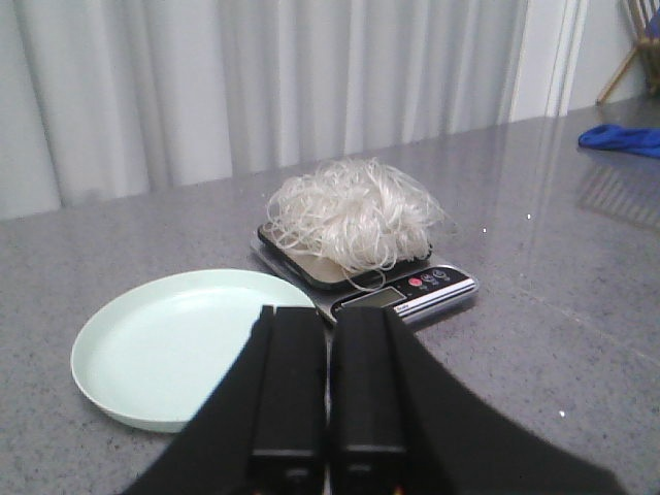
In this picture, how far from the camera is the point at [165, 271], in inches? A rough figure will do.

20

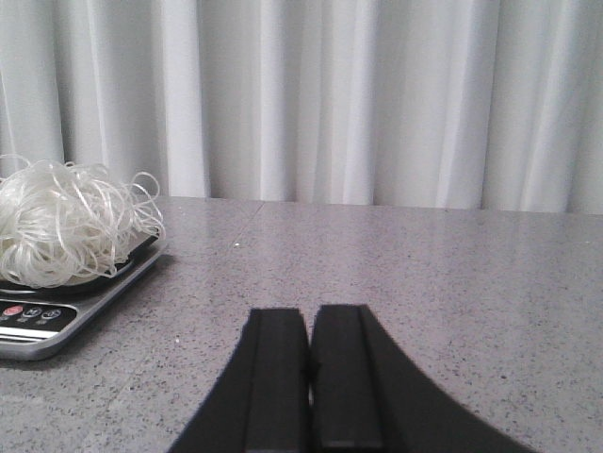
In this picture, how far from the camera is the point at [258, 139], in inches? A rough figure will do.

29

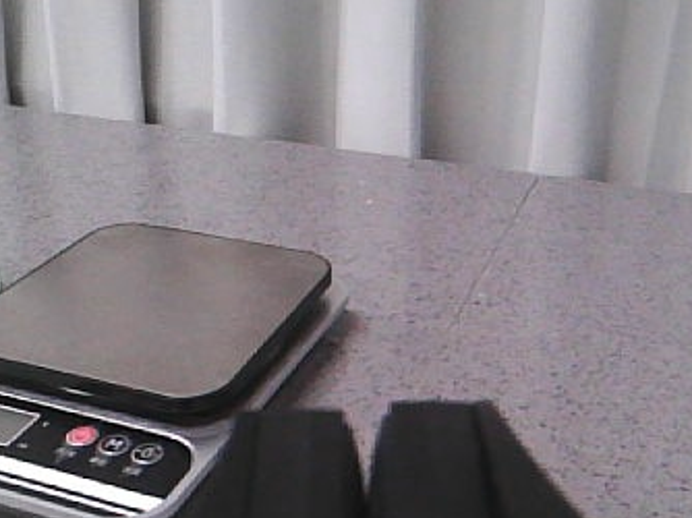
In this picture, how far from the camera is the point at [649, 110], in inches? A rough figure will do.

28

